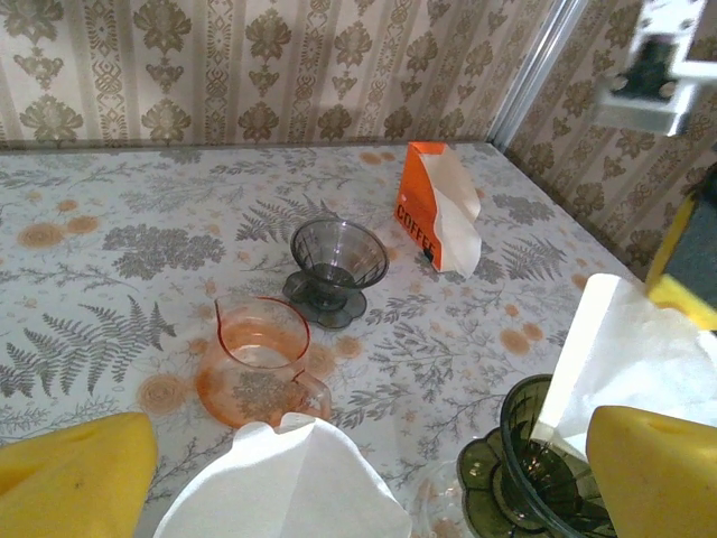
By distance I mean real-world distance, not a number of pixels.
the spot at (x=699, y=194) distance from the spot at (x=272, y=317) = 328 millimeters
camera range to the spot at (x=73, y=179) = 539 millimeters
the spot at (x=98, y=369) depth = 385 millimeters
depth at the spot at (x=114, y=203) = 531 millimeters
